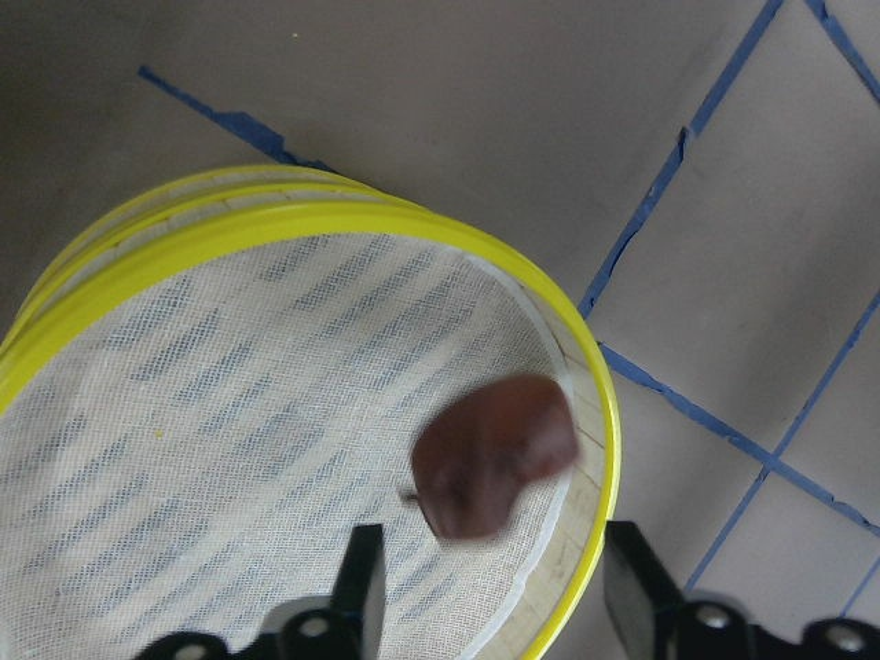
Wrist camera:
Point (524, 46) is 0.0 centimeters above the work surface.
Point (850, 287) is 0.0 centimeters above the work surface.
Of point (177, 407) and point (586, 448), point (177, 407) is lower.
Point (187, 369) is 7.6 centimeters above the work surface.
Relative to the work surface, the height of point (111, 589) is 8.3 centimeters.
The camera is 28.4 centimeters above the work surface.
